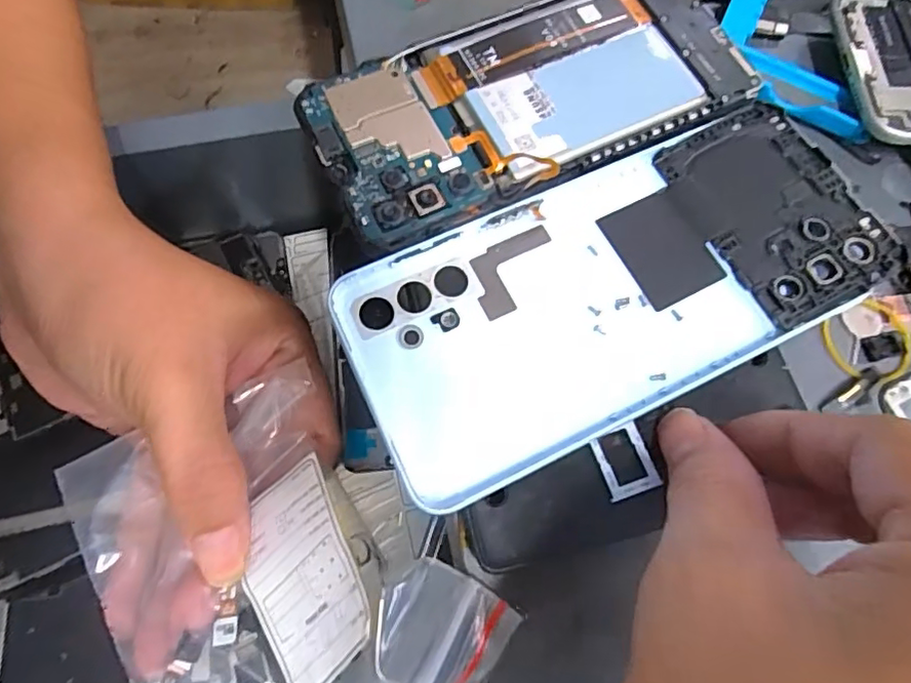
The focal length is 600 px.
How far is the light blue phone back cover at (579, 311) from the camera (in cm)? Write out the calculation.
Opposite edges: (370, 415), (854, 196)
Physical size ~ 16.9 cm
Apparent size = sqrt((854 - 370)**2 + (415 - 196)**2) = 531 px
Depth = focal length * physical size / apparent size = 600 * 16.9 / 531 = 19.1 cm
